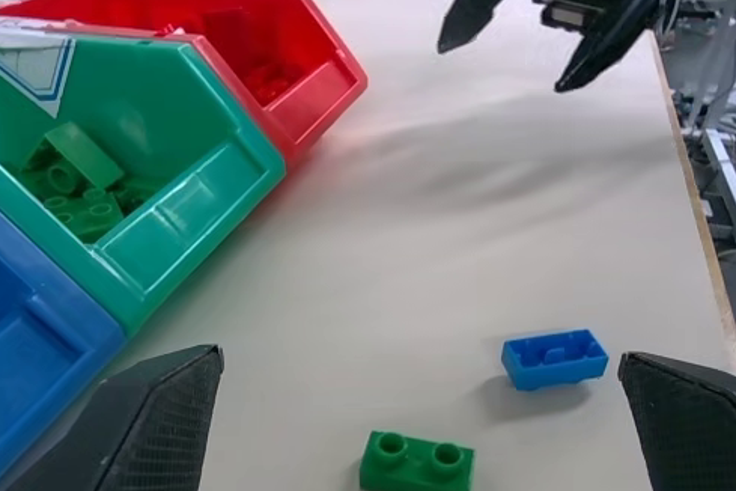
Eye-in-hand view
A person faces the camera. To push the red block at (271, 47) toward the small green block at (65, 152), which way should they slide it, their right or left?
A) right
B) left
A

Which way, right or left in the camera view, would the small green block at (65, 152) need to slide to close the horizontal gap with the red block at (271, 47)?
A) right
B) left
A

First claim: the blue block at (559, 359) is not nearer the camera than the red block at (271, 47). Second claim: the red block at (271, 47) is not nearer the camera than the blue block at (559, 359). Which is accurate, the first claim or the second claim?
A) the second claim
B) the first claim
A

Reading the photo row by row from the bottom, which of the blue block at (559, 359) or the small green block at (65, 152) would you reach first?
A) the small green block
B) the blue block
B

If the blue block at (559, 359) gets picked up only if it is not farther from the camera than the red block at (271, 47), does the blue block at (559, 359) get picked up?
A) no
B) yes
B

